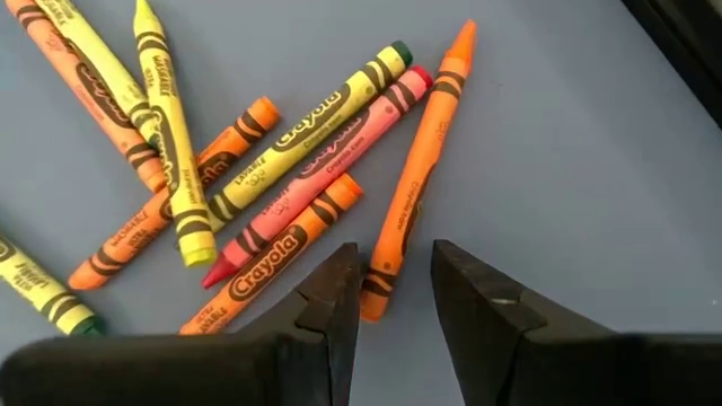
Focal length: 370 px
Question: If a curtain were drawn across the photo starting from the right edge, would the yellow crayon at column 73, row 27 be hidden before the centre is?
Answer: no

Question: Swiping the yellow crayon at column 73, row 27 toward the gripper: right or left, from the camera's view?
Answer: right

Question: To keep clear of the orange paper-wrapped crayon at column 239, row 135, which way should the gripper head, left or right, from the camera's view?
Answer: right

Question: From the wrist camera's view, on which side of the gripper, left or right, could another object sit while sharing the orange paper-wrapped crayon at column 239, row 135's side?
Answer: left

